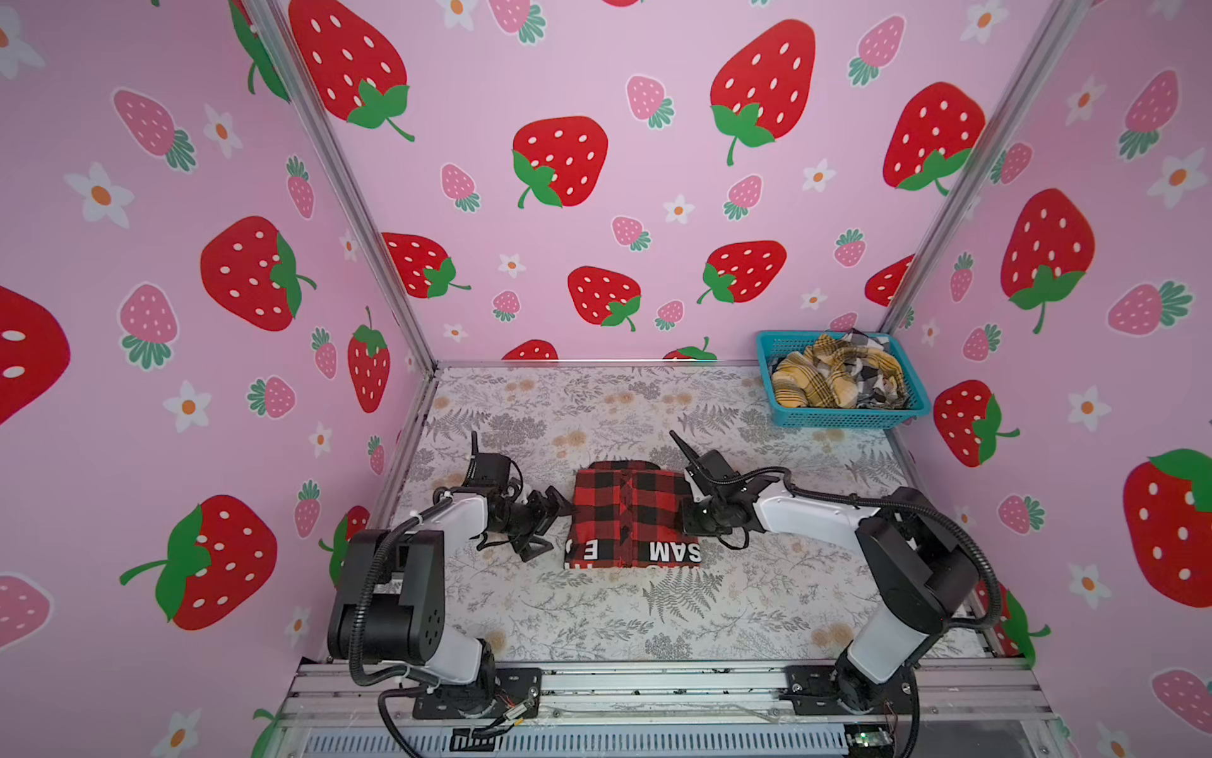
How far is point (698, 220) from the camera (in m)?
0.97
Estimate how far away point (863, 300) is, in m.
1.13
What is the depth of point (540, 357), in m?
1.27
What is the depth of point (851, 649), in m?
0.65
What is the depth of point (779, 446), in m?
1.07
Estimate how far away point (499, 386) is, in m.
1.19
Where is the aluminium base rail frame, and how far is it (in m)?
(570, 693), 0.765 m
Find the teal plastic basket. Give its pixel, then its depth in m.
(814, 380), 1.058 m
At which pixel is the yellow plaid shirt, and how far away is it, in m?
(820, 376), 1.059 m
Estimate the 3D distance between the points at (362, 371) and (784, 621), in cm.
96.2
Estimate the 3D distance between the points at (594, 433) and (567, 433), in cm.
6.6
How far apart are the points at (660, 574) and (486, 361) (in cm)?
75.0
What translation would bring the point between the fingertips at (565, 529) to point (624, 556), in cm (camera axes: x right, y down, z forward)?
11.7, 3.9, -4.9
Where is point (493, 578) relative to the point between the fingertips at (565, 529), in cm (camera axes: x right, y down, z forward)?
-13.3, 8.7, -2.5
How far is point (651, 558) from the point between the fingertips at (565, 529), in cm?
17.9
